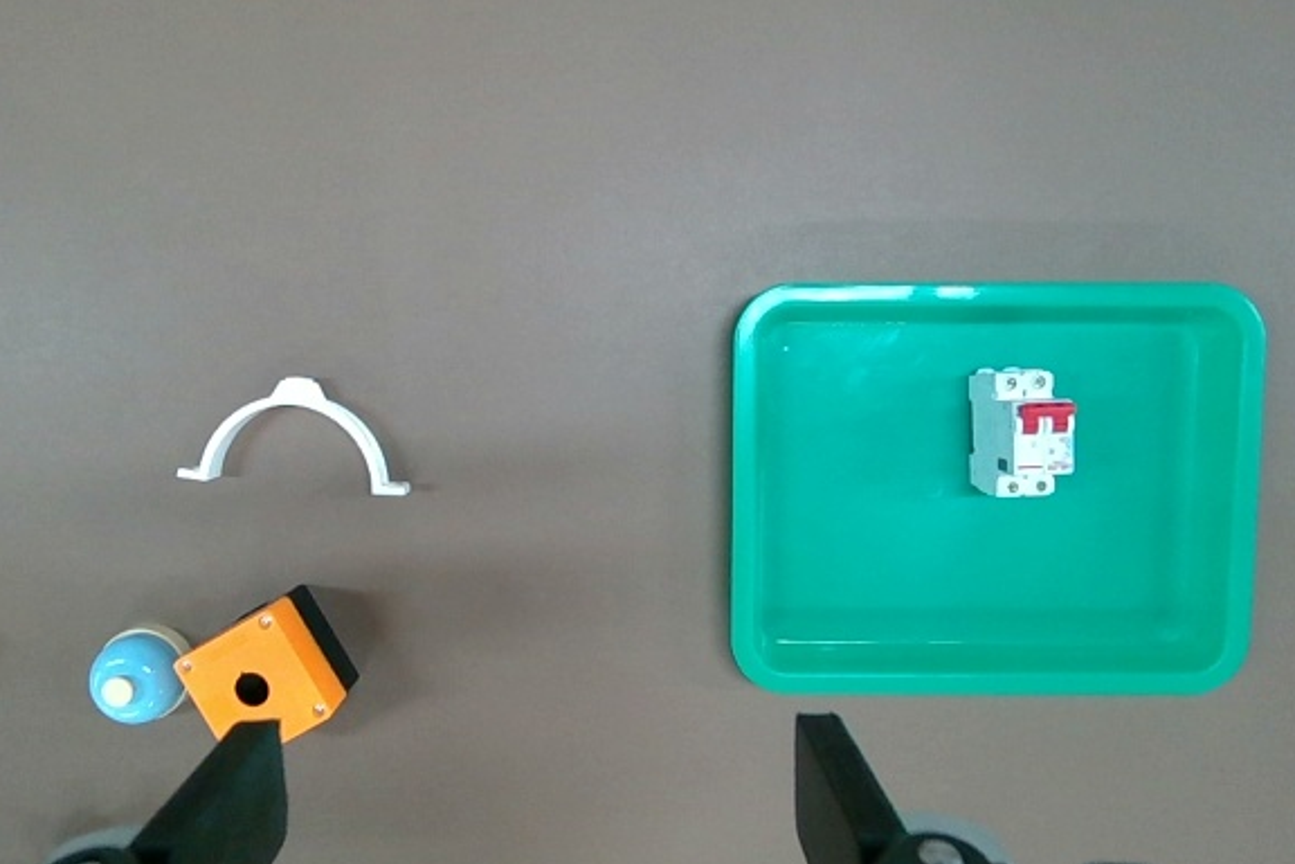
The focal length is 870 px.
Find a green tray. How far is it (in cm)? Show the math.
Pixel: (997, 295)
Edge pixels: (731, 488), (1257, 488)
Span in pixels = 1257 − 731 = 526 px
True span ≈ 33.4 cm
Depth = focal length × true span / span in pixels = 870 × 33.4 / 526 = 55.2 cm
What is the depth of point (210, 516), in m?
0.59
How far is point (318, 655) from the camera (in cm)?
55.0
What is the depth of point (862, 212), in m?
0.57
